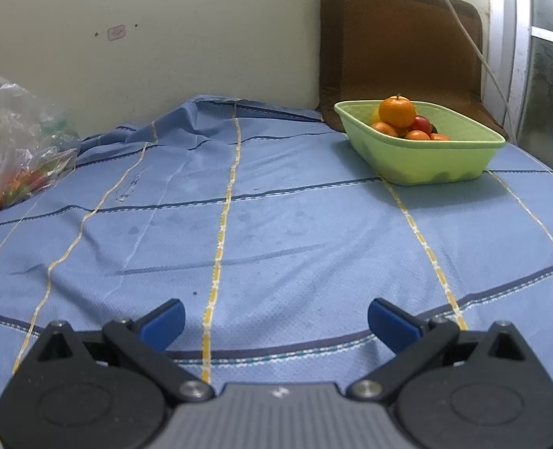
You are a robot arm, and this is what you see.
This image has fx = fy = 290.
Report the depth value at the surface at (360,283). In cm, please. Format: JSON
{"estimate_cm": 18.4}
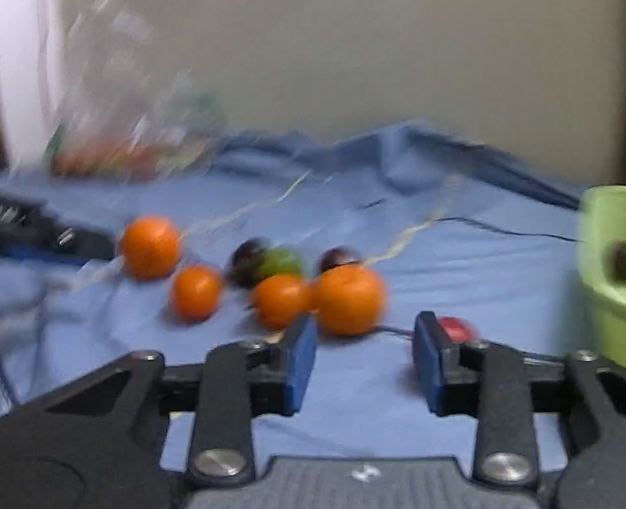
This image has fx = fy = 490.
Report the depth value at the surface at (144,50). In cm, please. Format: JSON
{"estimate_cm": 51.0}
